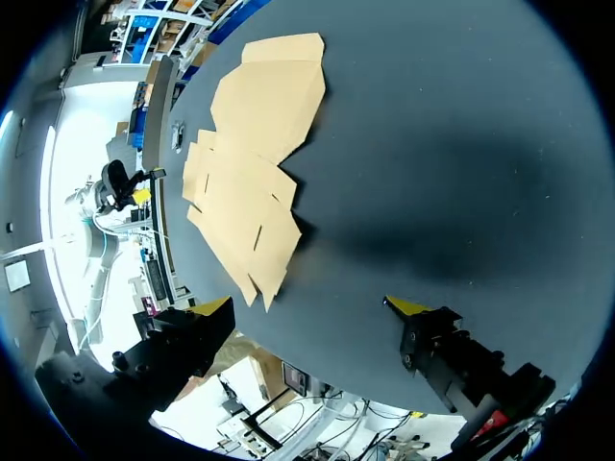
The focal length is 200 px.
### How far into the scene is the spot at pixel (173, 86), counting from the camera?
Approx. 136.4 centimeters

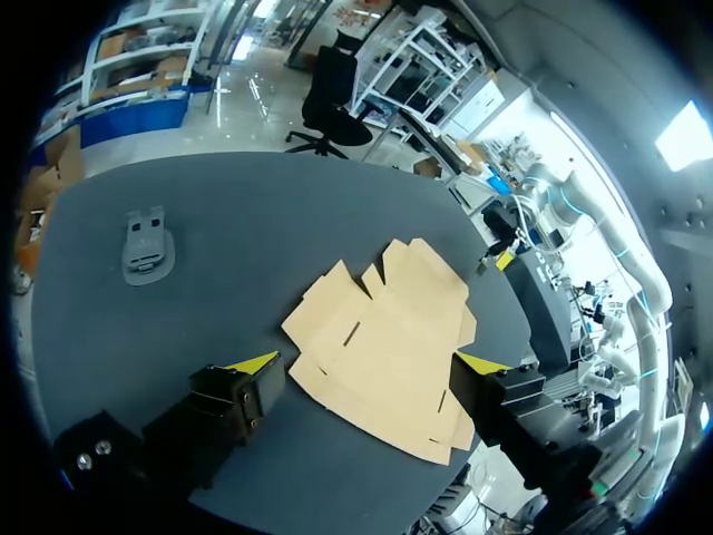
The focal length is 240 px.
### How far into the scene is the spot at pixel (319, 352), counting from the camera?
Approx. 27.6 centimeters

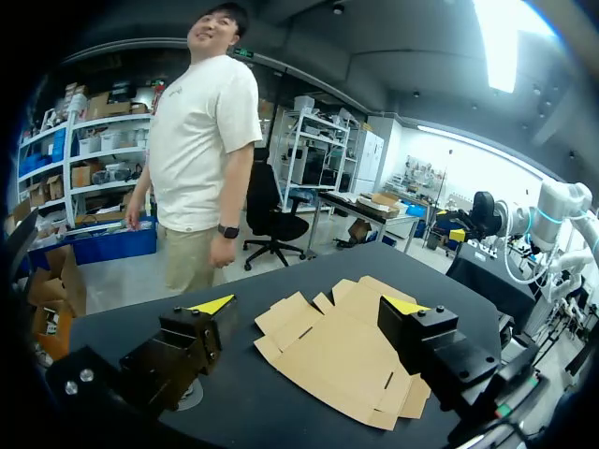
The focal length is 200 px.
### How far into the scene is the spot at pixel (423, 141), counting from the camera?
Approx. 393.4 centimeters

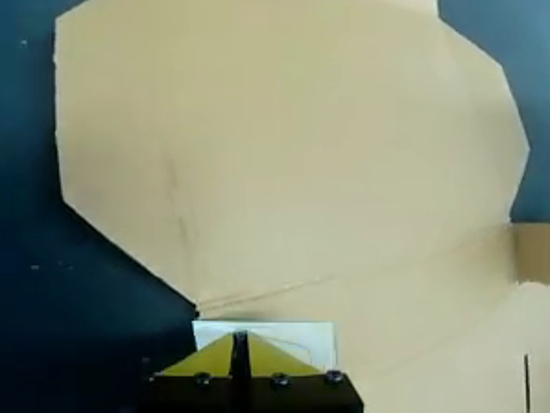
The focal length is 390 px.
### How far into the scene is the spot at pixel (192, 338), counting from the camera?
Approx. 11.9 centimeters

